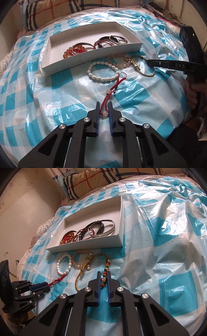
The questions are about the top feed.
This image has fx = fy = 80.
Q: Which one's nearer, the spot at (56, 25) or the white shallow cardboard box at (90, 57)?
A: white shallow cardboard box at (90, 57)
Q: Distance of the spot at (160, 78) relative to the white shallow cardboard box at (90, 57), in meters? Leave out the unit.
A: 0.174
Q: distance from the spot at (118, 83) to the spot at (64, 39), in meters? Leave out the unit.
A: 0.274
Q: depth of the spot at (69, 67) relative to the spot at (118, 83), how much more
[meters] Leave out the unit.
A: 0.029
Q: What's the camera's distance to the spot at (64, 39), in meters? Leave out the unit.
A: 0.253
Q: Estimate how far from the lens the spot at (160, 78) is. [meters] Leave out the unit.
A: 0.149
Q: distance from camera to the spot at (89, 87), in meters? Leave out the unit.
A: 0.154
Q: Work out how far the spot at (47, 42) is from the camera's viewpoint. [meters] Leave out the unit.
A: 0.202
